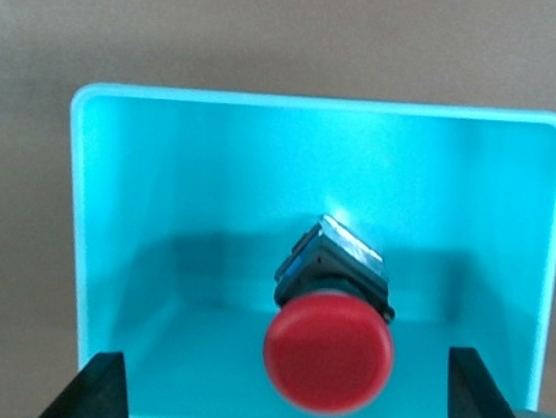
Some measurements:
Relative to the gripper, the red button is on the right.
The red button sits 6.1 in from the camera.
The up/down offset of the red button from the tool axis, in the end effector's frame, is 0.4 in up.
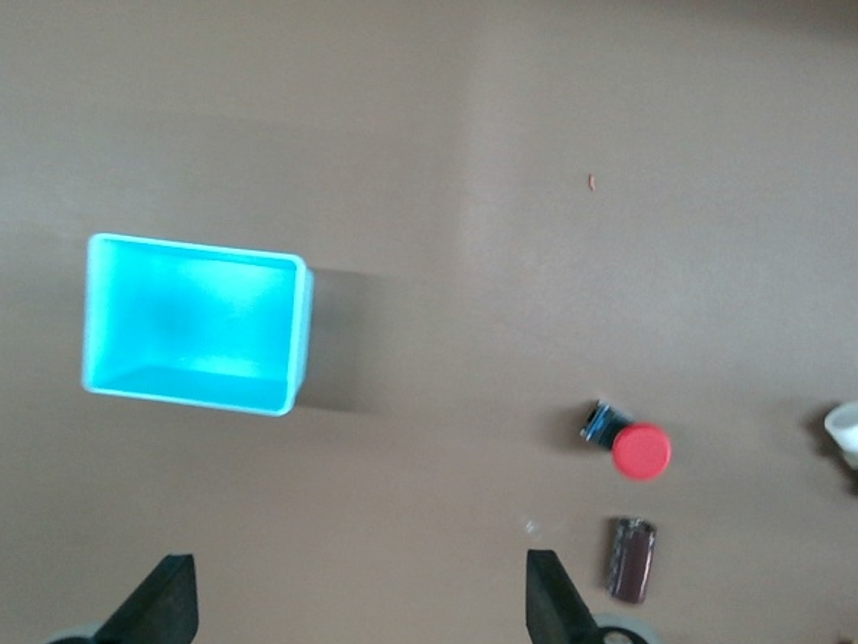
Relative to the gripper, the red button is on the right.
The red button sits 14.3 in from the camera.
